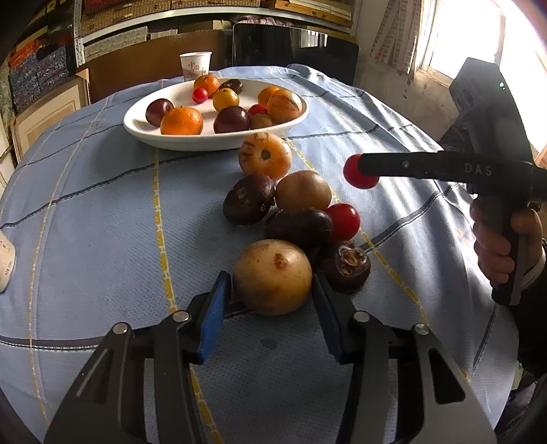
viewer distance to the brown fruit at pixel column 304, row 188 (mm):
139
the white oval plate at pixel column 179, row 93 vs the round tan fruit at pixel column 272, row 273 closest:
round tan fruit
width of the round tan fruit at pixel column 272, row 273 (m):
0.04
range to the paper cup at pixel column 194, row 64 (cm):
33
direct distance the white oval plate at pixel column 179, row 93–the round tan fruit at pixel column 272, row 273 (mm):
361
